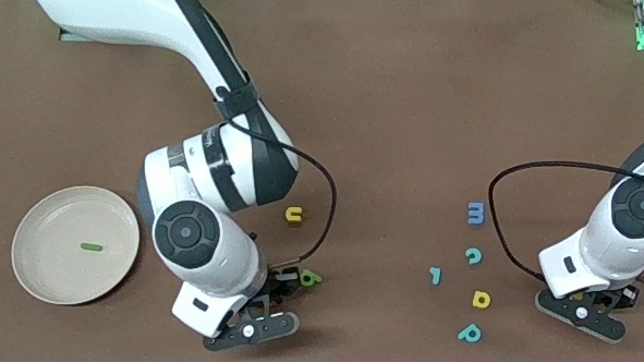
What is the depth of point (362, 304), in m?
1.106
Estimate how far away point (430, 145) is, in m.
1.193
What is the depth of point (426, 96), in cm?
122.0
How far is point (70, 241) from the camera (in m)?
1.132
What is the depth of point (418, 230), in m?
1.146
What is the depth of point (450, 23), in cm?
126.4
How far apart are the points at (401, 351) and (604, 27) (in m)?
0.696
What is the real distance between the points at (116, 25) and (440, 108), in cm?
63.4
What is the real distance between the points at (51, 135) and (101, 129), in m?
0.086
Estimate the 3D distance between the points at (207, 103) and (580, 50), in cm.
65.9
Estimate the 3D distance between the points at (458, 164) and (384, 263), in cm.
21.4
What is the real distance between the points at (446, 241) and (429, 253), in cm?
3.4
